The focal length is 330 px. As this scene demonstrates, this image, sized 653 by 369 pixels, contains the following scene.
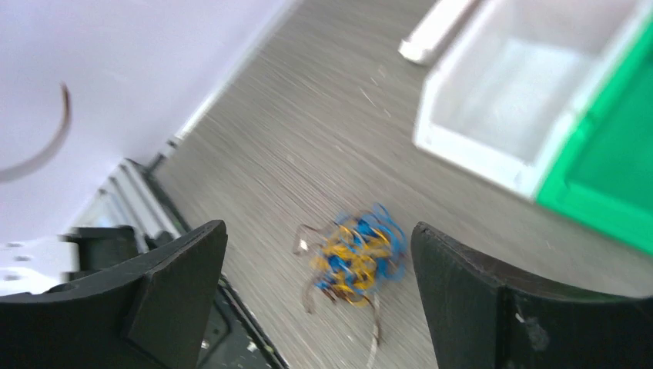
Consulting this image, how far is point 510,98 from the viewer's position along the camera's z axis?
344 millimetres

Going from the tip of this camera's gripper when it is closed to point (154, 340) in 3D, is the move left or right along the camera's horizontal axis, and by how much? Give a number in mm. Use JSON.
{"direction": "left", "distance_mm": 41}

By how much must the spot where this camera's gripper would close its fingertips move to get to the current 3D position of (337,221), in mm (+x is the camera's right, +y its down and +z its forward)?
(20, 19, 232)

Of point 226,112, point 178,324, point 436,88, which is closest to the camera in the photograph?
point 178,324

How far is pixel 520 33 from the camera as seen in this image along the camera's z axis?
35.3cm

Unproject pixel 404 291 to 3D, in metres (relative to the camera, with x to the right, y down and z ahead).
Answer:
(0.079, 0.100, 0.321)

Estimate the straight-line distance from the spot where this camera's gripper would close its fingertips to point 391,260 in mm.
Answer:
208

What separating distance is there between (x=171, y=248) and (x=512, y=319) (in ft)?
0.317

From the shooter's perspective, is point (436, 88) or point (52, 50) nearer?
point (436, 88)

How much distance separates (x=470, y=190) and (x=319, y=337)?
213 mm

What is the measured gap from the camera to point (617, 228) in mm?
240

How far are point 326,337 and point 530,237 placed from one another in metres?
0.215

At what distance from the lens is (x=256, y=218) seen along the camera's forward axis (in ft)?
1.426

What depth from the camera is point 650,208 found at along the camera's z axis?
261 millimetres

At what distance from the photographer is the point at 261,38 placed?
0.584 meters

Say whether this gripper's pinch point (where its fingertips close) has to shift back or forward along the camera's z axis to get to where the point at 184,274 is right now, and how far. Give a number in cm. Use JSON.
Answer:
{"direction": "back", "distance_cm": 4.4}

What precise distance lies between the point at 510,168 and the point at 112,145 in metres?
0.624

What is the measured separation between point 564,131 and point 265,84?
41.2 centimetres

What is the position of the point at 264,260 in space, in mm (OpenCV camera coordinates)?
(-70, 88, 405)

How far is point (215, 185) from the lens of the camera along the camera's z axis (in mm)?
491

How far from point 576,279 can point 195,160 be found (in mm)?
502

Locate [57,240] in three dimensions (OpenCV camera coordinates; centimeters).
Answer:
(-25.3, 4.9, 31.4)

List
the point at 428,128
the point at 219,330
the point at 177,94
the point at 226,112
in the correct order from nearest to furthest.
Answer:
the point at 428,128, the point at 219,330, the point at 226,112, the point at 177,94

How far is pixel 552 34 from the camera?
0.332m

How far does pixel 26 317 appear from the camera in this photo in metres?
0.050

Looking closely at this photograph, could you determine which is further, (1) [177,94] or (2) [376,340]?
(1) [177,94]
